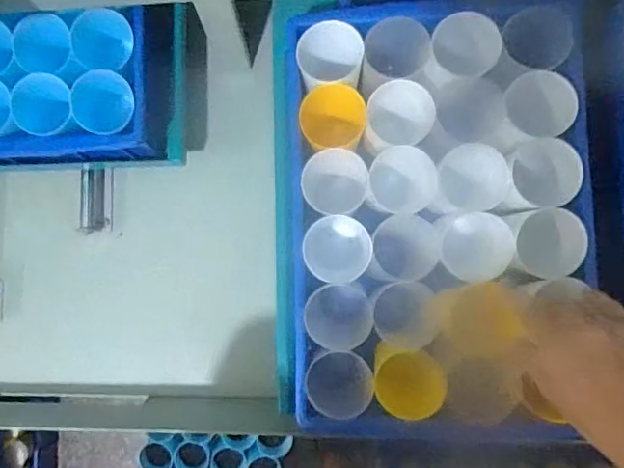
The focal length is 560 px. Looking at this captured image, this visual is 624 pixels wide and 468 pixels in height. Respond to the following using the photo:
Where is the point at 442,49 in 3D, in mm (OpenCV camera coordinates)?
(126, -182, 576)

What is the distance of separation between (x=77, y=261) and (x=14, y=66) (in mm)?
285

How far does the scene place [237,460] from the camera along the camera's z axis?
103.6cm

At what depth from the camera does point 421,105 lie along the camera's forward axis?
1.851ft

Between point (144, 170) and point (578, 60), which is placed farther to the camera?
point (144, 170)

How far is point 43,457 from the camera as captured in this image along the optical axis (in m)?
1.15

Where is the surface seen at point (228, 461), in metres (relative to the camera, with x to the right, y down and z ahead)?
(-0.157, 0.423, 1.027)

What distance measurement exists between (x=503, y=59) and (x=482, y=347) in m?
0.28

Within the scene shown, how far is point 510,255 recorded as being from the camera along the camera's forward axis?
1.759ft

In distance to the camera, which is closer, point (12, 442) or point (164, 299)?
point (164, 299)

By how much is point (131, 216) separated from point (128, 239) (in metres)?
0.04

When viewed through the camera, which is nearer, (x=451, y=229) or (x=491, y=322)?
(x=491, y=322)

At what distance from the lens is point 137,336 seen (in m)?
0.79

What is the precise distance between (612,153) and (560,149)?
0.05m

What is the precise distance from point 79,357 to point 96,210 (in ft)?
0.71

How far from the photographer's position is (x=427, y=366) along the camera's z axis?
53.9cm

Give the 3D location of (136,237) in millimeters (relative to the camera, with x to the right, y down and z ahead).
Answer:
(-250, 5, 774)

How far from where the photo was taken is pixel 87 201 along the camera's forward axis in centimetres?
69.3

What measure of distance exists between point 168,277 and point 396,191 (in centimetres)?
35.2

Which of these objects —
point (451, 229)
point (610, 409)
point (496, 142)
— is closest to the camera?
point (610, 409)

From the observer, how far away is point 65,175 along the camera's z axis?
73.7 centimetres

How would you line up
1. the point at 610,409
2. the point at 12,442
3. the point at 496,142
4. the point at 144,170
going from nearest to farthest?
the point at 610,409, the point at 496,142, the point at 144,170, the point at 12,442

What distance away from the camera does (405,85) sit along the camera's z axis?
0.56m
